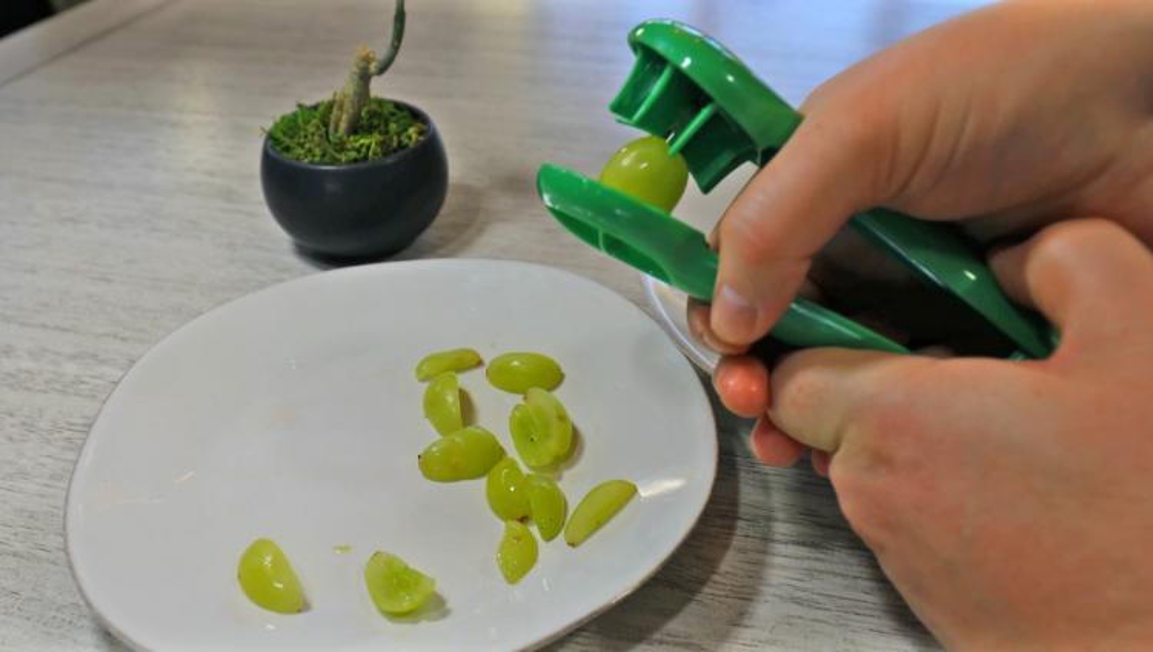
[request] distance camera the green grape at (647, 172)
Answer in mm.
[reply] 391
[request] Tell me whether the black ceramic pot at (358, 199) is closer to the camera than the green plastic grape cutter at (721, 145). Reply YES or NO.
[reply] NO
[request] How much distance separates the camera from the point at (243, 448) (mm)?
[reply] 452
[request] depth from camera for the point at (156, 420)
Answer in mm.
[reply] 452
[request] Which of the point at (1139, 42) and the point at (226, 148) is at the front, depth-wise?
[reply] point at (1139, 42)
[request] I need the actual distance from the green plastic grape cutter at (721, 145) to the black ceramic pot at (358, 199), not the on-screen one. Answer in mm.
[reply] 186
